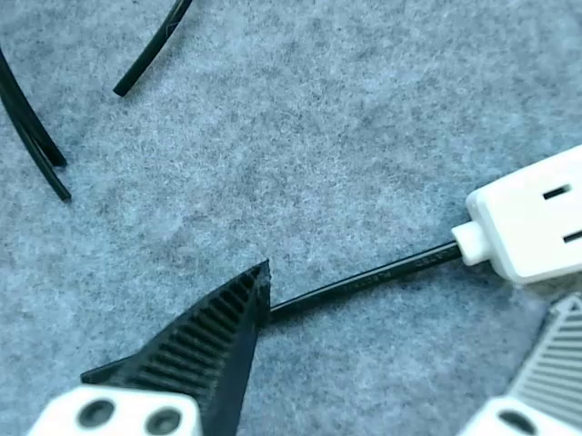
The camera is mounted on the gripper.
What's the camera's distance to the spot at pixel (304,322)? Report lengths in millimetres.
133 millimetres
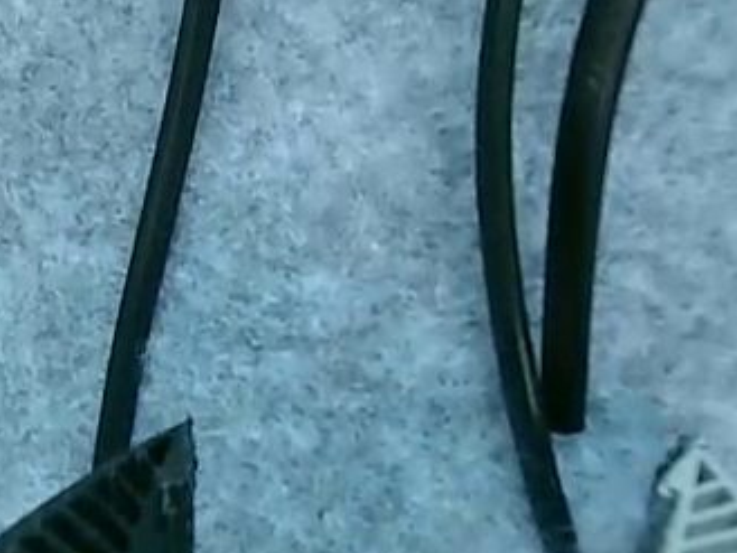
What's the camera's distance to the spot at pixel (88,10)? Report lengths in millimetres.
143 millimetres
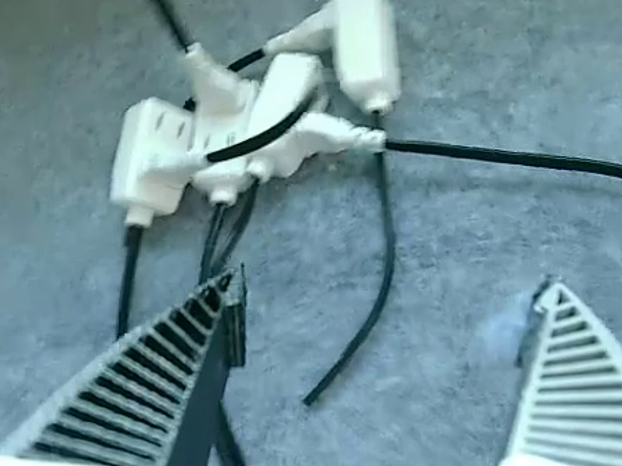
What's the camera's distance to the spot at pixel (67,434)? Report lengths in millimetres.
87 millimetres
